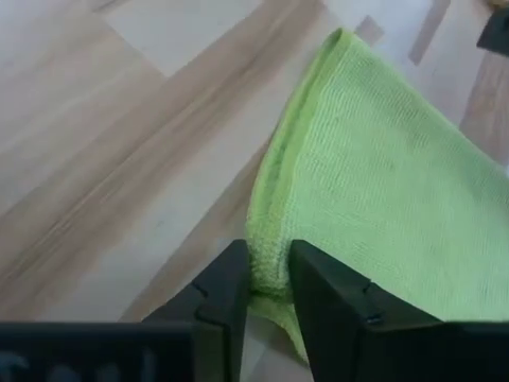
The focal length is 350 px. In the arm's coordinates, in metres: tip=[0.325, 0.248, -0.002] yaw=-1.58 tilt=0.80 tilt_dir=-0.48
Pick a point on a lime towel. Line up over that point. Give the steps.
Lime towel: pixel (379, 187)
Spot straight below the gripper: (254, 255)
Error right in the image ≈ 0.068 m
Error up in the image ≈ 0.037 m
Image right, in the arm's axes = (cos(yaw), sin(yaw)) = (cos(-1.58), sin(-1.58)) = (-0.009, -1.000)
Image up, in the arm's axes = (-sin(yaw), cos(yaw)) = (1.000, -0.009)
Move = error right × image right + error up × image up = 0.068 × (-0.009, -1.000) + 0.037 × (1.000, -0.009) = (0.036, -0.068) m
Goal = tip + move = (0.325, 0.248) + (0.036, -0.068) = (0.361, 0.180) m
Distance to move = √(0.036² + (-0.068)²) = 0.077 m
Lined up before the move (within 0.02 m)? 0.077 ≥ 0.02, so no
